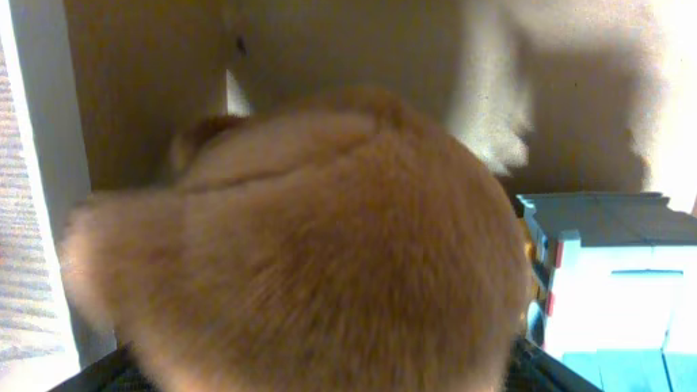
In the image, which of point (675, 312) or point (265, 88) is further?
point (265, 88)

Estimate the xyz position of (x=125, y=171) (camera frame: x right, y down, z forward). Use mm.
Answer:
(-53, -6, 102)

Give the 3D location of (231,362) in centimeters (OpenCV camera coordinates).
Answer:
(-1.8, 2.6, 6.7)

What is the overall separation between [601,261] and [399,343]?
0.071m

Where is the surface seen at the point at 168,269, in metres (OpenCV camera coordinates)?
(-0.030, 0.012, 0.073)

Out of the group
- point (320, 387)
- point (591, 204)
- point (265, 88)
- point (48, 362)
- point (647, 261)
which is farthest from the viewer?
point (48, 362)

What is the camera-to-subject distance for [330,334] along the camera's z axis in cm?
7.1

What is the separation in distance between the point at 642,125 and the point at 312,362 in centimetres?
15.6

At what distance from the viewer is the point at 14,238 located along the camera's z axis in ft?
0.634

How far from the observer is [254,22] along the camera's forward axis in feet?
0.520

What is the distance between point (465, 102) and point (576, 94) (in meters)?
0.039

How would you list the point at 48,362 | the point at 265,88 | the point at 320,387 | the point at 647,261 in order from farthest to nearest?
the point at 48,362 → the point at 265,88 → the point at 647,261 → the point at 320,387

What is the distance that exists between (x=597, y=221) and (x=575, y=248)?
0.068 feet

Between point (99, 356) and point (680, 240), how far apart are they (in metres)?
0.141

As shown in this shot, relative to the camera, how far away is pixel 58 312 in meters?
0.207

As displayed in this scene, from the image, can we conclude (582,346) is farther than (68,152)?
Yes

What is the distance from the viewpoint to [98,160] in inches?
3.59

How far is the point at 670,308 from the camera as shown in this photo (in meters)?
0.118

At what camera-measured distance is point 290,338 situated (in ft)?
0.227

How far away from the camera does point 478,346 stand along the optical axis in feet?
0.251

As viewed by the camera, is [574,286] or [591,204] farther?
[591,204]

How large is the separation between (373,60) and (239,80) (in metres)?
0.051

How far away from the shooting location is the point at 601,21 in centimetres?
15.3
